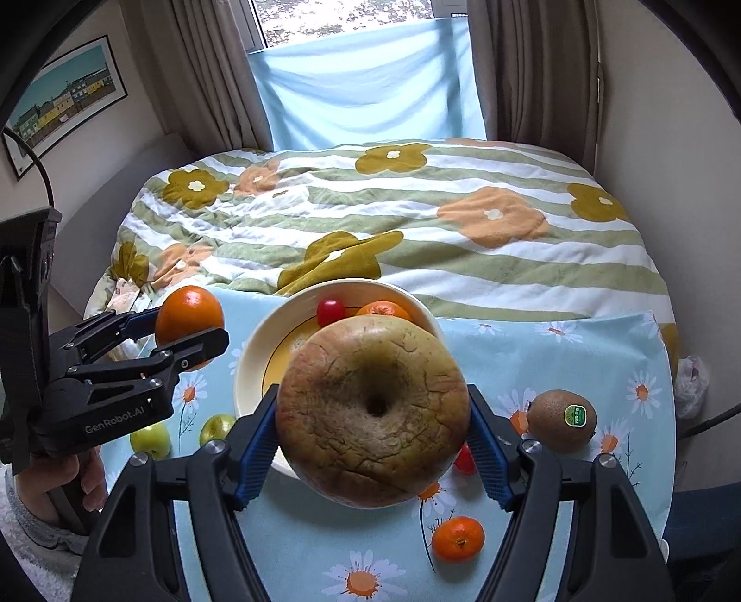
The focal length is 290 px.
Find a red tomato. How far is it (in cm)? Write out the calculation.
Location: (330, 310)
Edges: (316, 316), (343, 304)
Apparent span = √((343 - 316)² + (316 - 304)²) = 30 px
Actual span ≈ 3.1 cm
Distance from the camera = focal length × actual span / apparent span = 290 × 3.1 / 30 = 30.0 cm
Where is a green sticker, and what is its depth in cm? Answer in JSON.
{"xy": [574, 415], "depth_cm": 17.0}
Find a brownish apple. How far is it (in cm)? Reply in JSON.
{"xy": [374, 412], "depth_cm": 8.8}
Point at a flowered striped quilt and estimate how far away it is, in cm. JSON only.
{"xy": [487, 230], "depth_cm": 60.7}
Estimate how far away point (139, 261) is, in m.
0.781
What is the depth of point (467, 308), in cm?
51.6
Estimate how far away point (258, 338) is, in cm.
28.3
